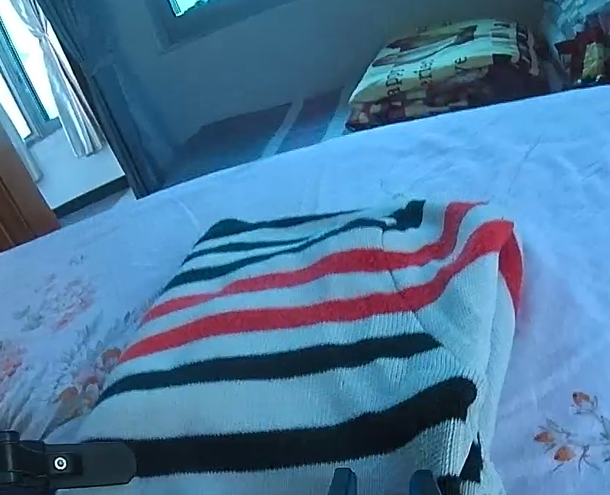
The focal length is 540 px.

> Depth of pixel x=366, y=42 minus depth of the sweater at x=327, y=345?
approx. 165.1cm
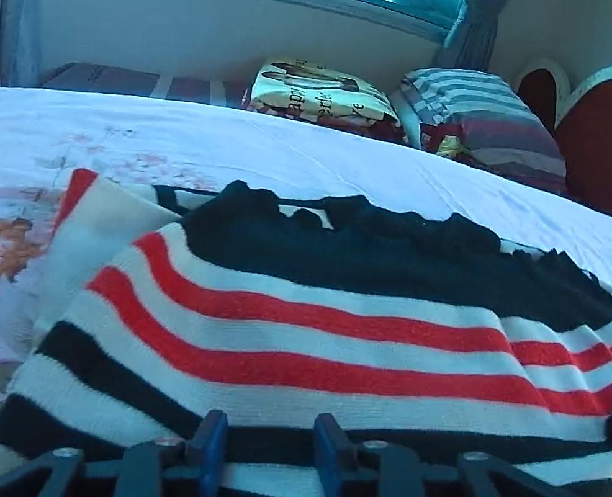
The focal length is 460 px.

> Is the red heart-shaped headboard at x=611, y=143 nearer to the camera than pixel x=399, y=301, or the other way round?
pixel x=399, y=301
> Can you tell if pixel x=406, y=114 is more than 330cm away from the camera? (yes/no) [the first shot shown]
no
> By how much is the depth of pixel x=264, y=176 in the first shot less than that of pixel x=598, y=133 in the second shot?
88.6cm
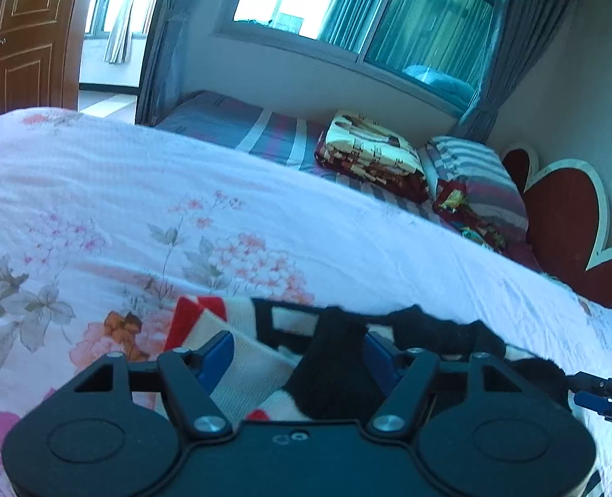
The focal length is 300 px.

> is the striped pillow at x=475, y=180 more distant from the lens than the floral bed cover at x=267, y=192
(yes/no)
yes
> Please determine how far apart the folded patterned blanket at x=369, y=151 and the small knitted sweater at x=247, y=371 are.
approx. 114.0cm
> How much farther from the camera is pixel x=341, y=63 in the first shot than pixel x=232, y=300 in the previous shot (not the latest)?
172.3cm
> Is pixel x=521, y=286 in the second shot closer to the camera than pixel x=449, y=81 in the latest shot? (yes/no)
yes
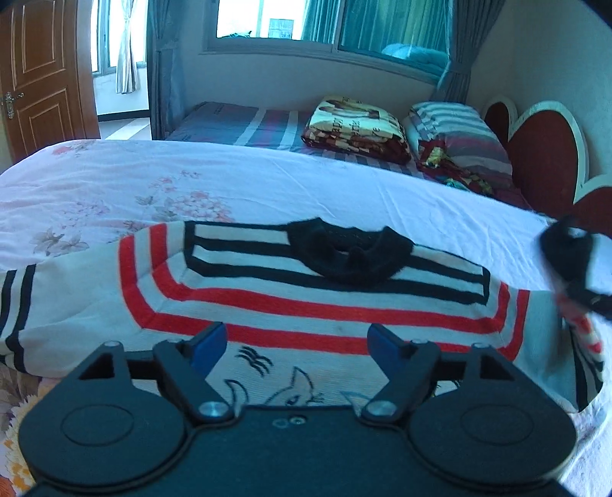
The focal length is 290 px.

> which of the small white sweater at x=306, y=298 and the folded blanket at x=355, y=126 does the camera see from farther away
the folded blanket
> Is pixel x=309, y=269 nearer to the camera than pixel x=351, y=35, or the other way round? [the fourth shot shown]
pixel x=309, y=269
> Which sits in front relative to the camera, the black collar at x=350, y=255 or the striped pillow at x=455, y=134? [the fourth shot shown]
the black collar
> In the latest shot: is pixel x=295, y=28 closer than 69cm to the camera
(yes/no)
no
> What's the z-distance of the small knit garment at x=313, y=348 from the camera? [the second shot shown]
approx. 20.1cm
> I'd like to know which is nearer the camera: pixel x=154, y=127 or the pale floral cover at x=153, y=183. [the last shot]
the pale floral cover at x=153, y=183
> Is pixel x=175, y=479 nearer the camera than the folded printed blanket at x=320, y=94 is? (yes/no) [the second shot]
yes
